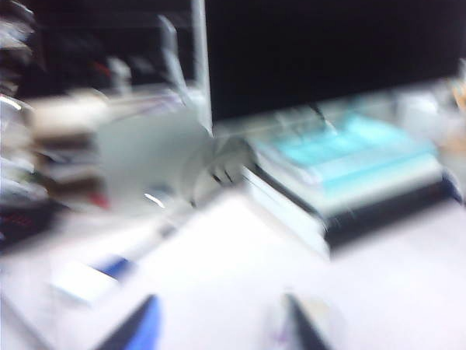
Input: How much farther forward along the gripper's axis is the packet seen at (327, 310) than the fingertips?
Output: 7.7 inches
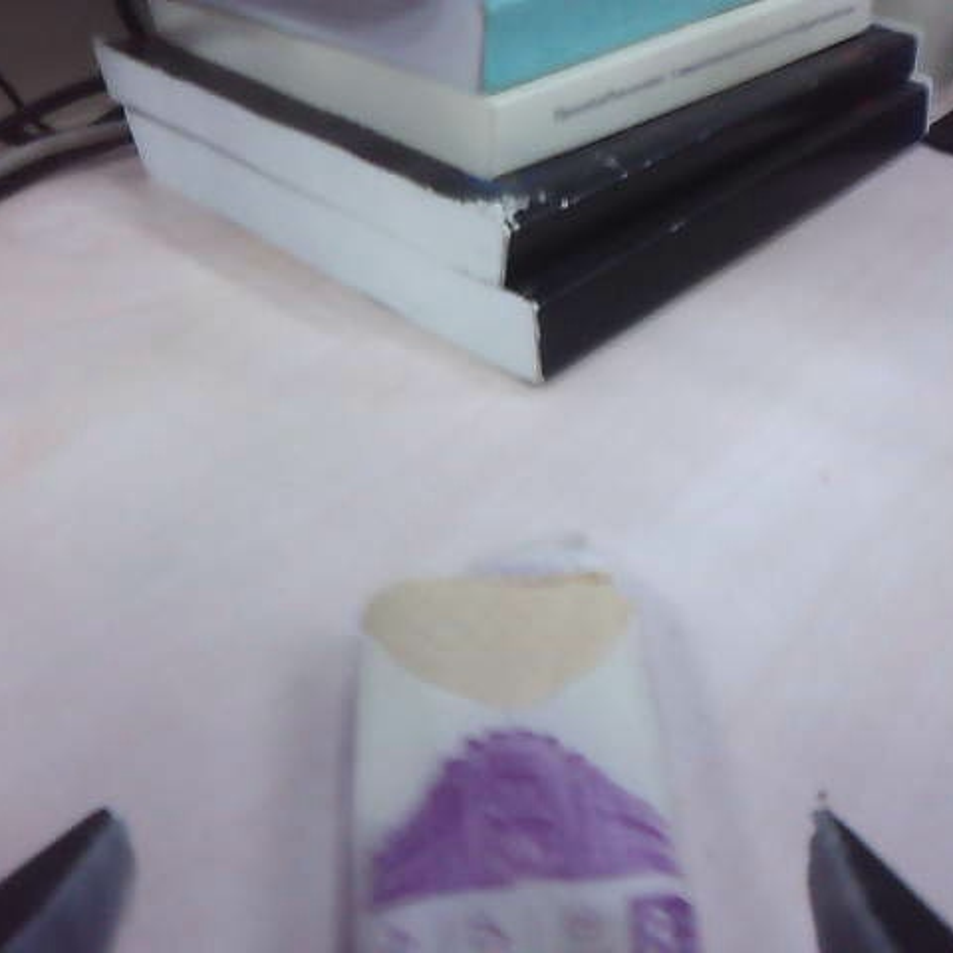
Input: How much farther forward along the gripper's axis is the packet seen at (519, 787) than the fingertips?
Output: 1.4 inches
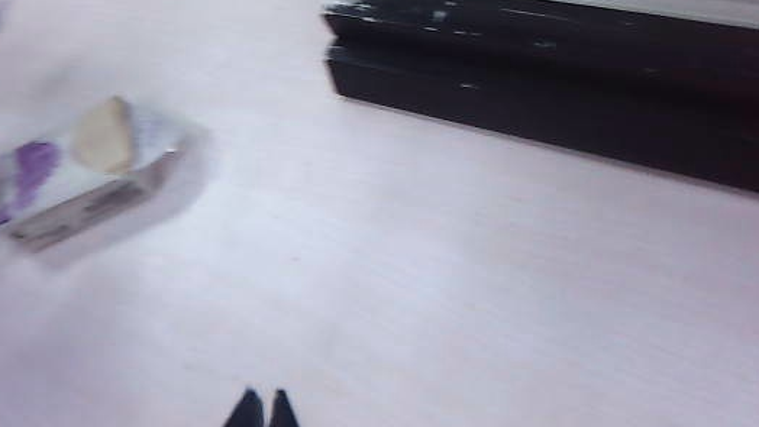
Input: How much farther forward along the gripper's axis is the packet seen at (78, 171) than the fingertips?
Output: 8.1 inches
